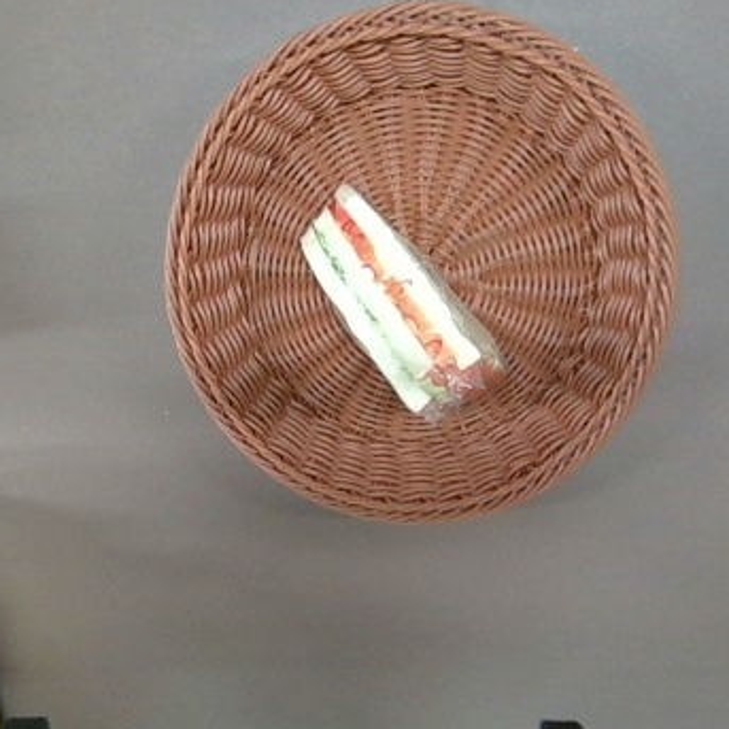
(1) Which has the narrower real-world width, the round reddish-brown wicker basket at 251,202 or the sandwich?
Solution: The sandwich.
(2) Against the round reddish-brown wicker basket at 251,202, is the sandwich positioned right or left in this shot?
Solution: Right.
